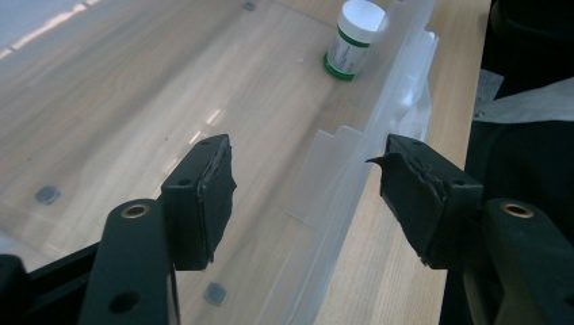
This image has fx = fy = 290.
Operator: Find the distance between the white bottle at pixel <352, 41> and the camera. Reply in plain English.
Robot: Its depth is about 23.9 centimeters.
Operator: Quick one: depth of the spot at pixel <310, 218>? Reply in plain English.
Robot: 20.1 centimeters or so.
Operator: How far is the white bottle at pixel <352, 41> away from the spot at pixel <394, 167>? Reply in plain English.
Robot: It comes to 17.5 centimeters.
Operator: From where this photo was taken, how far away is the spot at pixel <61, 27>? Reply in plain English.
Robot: I'd estimate 25.0 centimeters.
